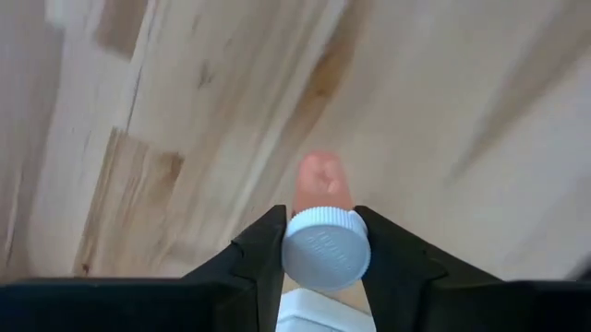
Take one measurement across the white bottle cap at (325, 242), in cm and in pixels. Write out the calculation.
True span ~ 2.5 cm
Opposite edges: (325, 207), (325, 290)
Span in pixels = 290 - 207 = 83 px
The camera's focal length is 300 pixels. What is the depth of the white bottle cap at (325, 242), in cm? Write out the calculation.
Depth = focal length * true span / span in pixels = 300 * 2.5 / 83 = 9.0 cm
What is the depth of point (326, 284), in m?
0.09
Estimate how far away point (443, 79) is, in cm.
15.5
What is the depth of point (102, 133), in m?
0.16
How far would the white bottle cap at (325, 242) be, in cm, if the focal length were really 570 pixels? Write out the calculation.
Depth = focal length * true span / span in pixels = 570 * 2.5 / 83 = 17.2 cm
